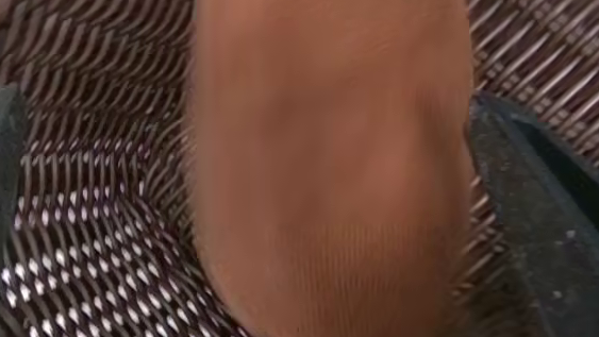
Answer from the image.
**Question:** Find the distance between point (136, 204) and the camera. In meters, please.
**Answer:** 0.281 m

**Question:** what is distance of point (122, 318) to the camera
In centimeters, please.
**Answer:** 24.6 cm

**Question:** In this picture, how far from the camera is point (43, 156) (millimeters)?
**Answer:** 246 mm

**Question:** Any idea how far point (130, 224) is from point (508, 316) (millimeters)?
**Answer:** 142 mm

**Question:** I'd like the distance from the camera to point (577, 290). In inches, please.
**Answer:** 4.0 in

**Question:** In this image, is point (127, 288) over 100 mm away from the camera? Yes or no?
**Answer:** yes

